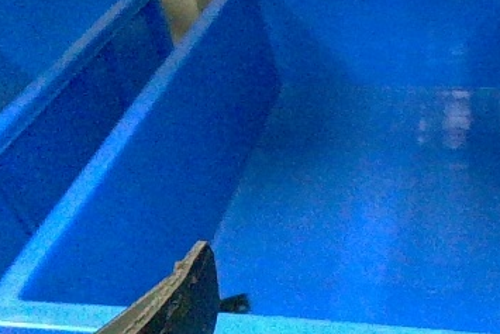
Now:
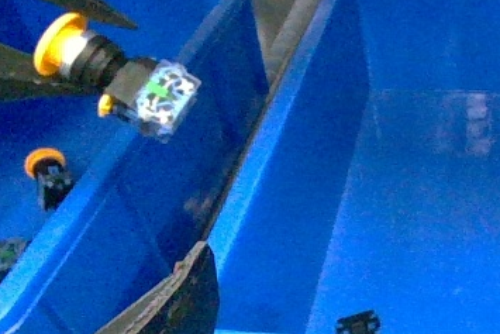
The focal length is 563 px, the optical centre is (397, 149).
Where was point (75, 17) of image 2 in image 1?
moved
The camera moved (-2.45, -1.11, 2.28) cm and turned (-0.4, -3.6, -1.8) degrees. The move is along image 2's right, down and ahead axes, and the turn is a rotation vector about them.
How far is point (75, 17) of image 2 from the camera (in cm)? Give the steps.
Same point in image 1: it moved, so can't triangulate
Depth by eye ≈ 26.9 cm
